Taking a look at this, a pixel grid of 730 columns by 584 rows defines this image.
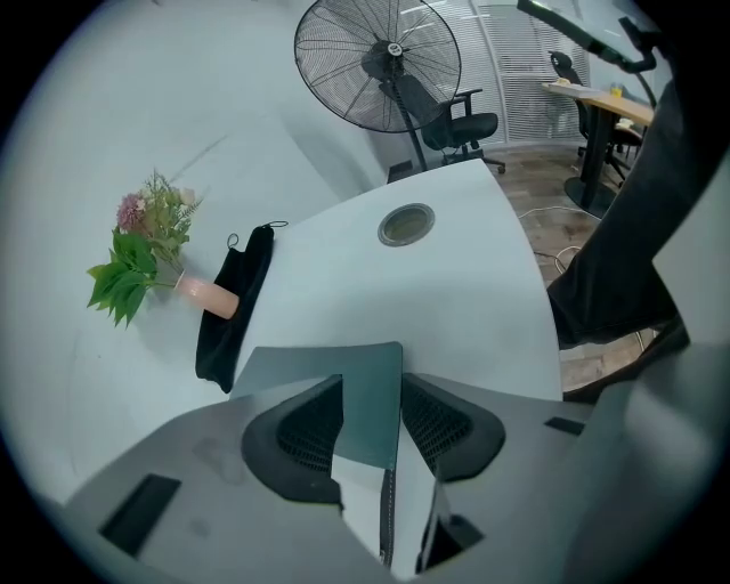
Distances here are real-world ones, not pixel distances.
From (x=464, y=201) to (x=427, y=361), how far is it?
0.165 meters

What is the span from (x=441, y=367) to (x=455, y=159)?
7.174ft

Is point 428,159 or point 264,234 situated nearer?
point 264,234

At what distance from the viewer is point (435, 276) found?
0.137 metres

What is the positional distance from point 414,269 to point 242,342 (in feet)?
0.928

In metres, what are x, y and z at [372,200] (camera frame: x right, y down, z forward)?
(0.007, -0.137, 0.243)

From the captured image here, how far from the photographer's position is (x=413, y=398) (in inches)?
3.69

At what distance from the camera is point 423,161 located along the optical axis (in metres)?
0.975

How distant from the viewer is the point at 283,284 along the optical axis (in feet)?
0.827

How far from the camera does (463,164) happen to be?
0.189 meters

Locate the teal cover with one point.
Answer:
(302,366)

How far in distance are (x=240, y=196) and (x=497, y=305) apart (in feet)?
2.132

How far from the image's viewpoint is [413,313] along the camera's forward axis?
0.431ft

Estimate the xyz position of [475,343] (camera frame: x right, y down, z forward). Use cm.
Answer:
(7.0, 3.5, 10.0)

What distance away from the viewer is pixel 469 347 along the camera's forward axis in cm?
10.0

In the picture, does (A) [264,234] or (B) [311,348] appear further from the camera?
(A) [264,234]

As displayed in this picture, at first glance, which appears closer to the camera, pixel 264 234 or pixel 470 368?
pixel 470 368

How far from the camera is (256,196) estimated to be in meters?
0.466
